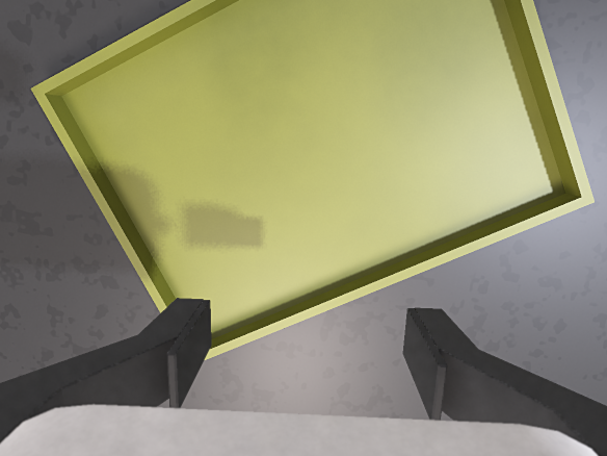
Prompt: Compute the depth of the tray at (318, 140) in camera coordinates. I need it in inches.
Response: 9.1in

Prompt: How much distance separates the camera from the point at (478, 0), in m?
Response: 0.211m

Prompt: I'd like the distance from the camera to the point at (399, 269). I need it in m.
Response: 0.236m

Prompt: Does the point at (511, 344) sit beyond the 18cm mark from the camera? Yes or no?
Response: yes

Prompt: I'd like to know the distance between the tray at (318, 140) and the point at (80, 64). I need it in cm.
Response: 13.7cm

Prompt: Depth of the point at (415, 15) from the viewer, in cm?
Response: 21.4cm

